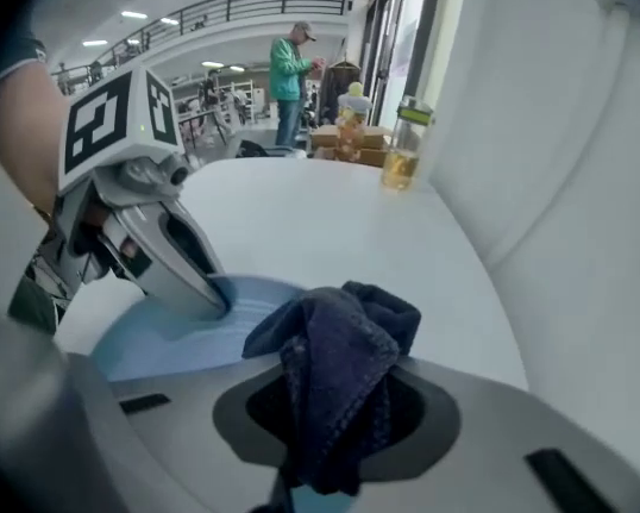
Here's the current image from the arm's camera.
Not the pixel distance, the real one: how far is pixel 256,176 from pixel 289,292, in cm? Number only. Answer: 31.9
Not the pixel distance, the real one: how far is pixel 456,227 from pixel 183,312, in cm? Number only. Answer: 38.7
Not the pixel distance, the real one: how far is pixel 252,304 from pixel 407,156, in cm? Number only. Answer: 35.5
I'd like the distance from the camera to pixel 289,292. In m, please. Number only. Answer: 0.142
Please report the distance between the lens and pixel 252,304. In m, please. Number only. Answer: 0.140
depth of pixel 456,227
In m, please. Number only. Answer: 0.264
